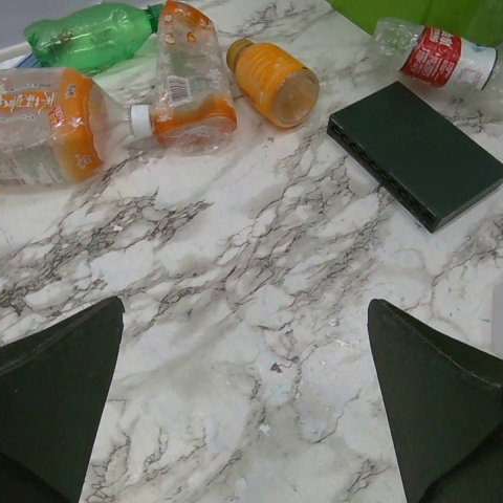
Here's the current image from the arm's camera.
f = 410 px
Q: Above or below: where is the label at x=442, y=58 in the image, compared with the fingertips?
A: In the image, the label at x=442, y=58 is above the fingertips.
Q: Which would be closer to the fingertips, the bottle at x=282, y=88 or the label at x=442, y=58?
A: Looks like the bottle.
